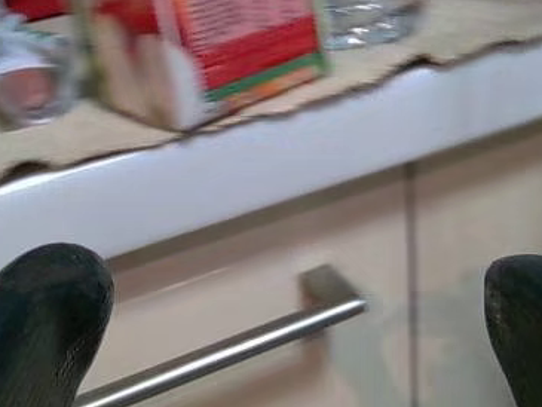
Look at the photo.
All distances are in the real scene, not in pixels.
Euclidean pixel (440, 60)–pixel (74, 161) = 13.7 centimeters
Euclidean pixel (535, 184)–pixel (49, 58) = 22.7 centimeters
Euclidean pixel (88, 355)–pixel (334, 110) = 14.5 centimeters
